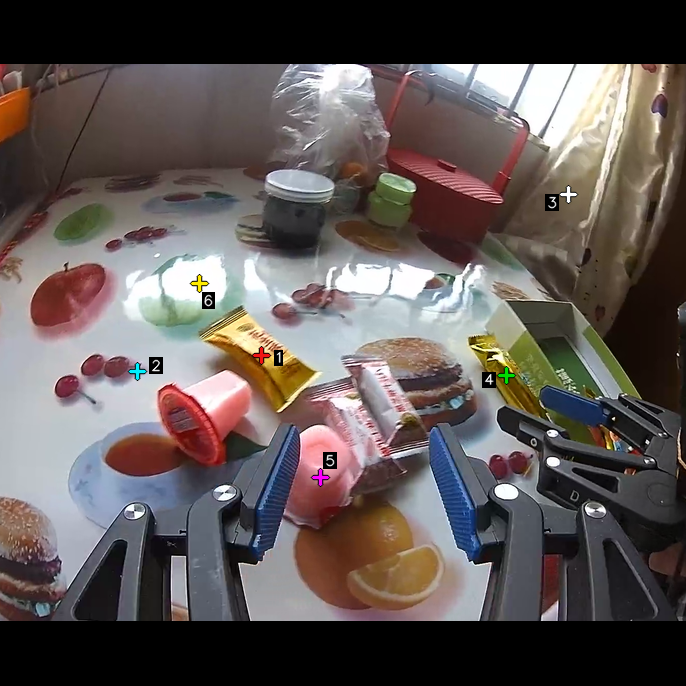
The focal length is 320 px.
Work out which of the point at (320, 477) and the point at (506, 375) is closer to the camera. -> The point at (320, 477)
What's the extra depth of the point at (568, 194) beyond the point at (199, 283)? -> 0.336 meters
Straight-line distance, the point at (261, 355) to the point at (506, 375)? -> 0.184 meters
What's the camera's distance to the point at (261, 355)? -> 0.182 meters
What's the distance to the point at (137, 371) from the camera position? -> 0.174 meters
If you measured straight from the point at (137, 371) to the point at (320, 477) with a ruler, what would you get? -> 0.139 meters
